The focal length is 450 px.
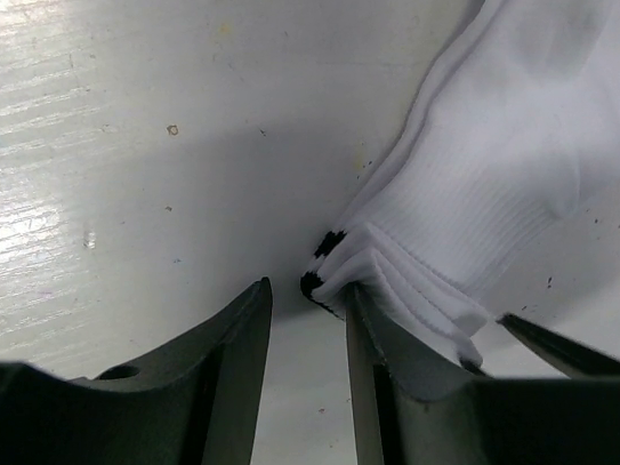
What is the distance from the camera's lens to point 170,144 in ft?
0.41

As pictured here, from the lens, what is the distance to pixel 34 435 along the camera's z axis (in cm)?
3.9

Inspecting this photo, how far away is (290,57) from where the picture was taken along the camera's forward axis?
12.5 cm

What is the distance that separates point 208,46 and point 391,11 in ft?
0.17

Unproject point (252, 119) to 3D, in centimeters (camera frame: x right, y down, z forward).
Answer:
(-1.6, -3.2, 12.9)

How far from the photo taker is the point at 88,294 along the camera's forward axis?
135 mm

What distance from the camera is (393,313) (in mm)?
157

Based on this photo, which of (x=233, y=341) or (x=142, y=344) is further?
(x=142, y=344)

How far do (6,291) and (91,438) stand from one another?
0.331 feet

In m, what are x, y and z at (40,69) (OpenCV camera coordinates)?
(-0.065, -0.039, 0.108)

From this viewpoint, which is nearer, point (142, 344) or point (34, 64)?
point (34, 64)

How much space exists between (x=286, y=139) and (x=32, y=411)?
4.19 inches

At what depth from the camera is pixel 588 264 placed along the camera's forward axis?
201mm

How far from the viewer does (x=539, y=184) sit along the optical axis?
0.16 meters

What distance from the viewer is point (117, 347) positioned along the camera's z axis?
0.475 ft

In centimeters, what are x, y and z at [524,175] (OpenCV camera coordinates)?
(7.7, -2.0, 15.7)

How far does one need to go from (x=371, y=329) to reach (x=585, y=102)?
122 millimetres

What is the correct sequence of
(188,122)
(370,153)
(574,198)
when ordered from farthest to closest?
(574,198), (370,153), (188,122)

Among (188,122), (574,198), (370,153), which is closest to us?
(188,122)

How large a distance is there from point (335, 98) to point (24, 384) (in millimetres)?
114

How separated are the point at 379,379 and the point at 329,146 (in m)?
0.08

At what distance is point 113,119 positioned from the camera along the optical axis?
11.8 cm
